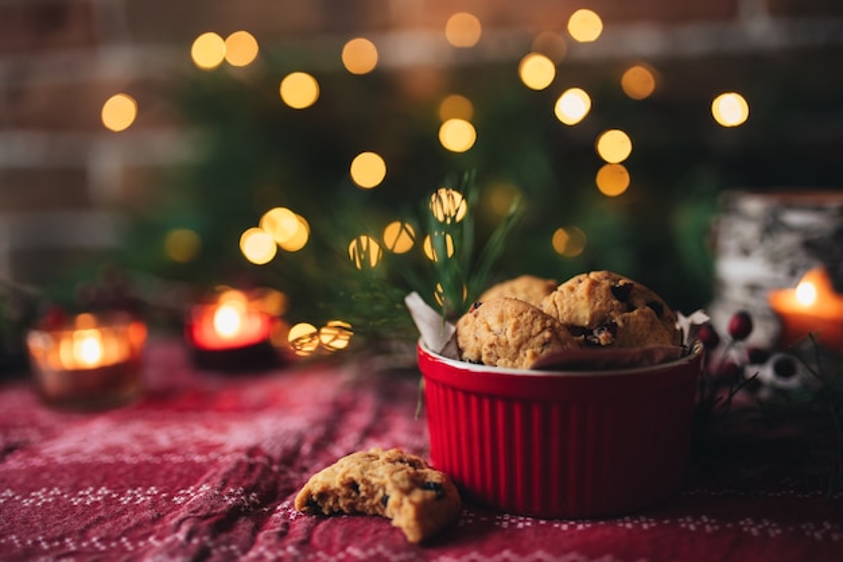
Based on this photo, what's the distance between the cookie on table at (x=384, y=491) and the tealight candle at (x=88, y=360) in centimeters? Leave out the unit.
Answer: 18.8
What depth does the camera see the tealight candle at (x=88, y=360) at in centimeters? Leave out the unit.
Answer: 53.2
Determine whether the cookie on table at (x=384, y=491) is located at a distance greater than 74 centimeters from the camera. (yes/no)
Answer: no
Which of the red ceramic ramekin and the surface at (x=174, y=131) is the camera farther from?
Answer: surface at (x=174, y=131)
